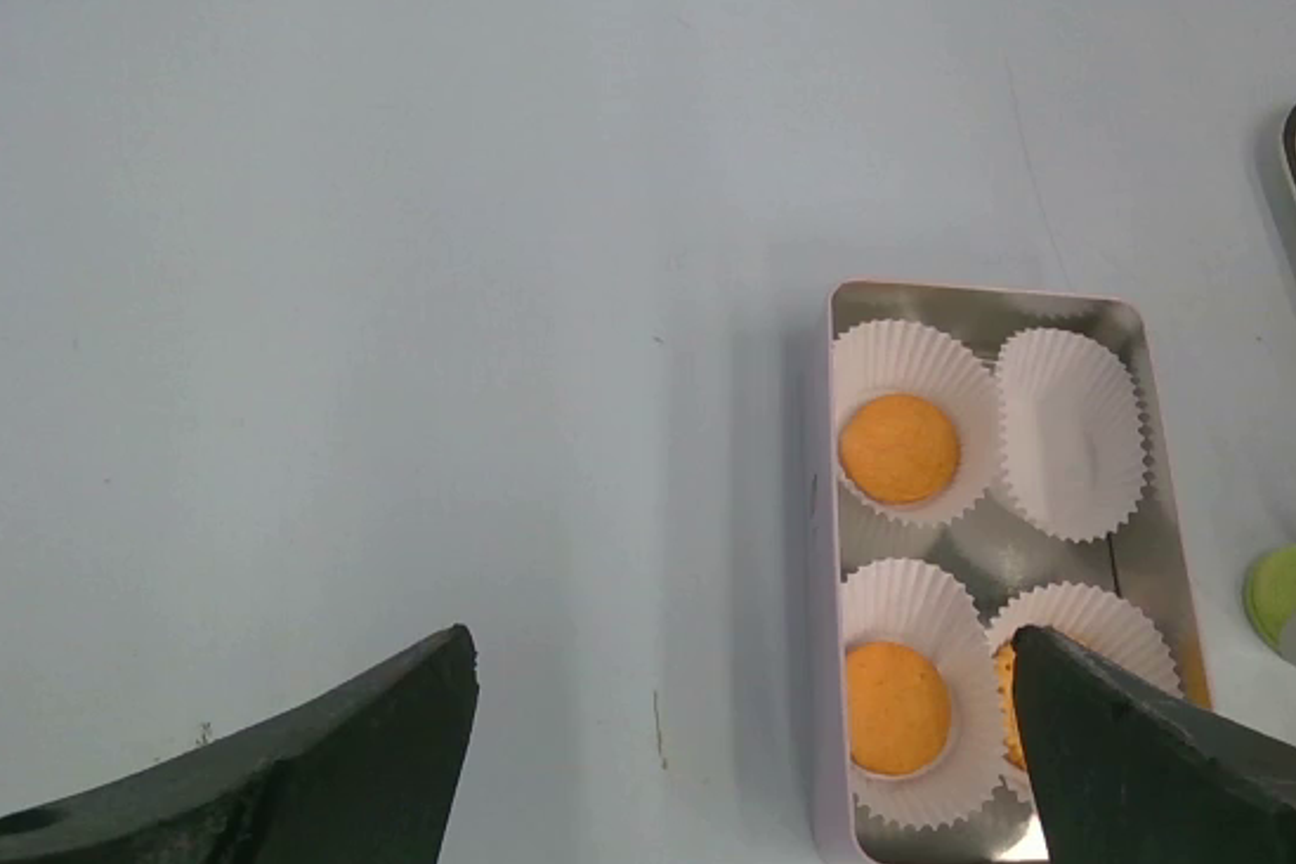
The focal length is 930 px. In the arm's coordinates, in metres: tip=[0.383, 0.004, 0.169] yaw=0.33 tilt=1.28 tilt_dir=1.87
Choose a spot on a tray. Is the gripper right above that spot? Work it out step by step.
Tray: pixel (992, 551)
Where the gripper would land: (695, 791)
Error right in the image: about 0.099 m
Error up in the image: about 0.078 m
Image right, in the arm's axes = (cos(yaw), sin(yaw)) = (cos(0.33), sin(0.33)) = (0.946, 0.324)
Image up, in the arm's axes = (-sin(yaw), cos(yaw)) = (-0.324, 0.946)
Move = error right * image right + error up * image up = 0.099 * (0.946, 0.324) + 0.078 * (-0.324, 0.946) = (0.068, 0.106) m
New position = tip + move = (0.383, 0.004) + (0.068, 0.106) = (0.451, 0.110) m
Distance to move = sqrt(0.068^2 + 0.106^2) = 0.126 m
Lined up (within 0.02 m)? 0.126 >= 0.02, so no
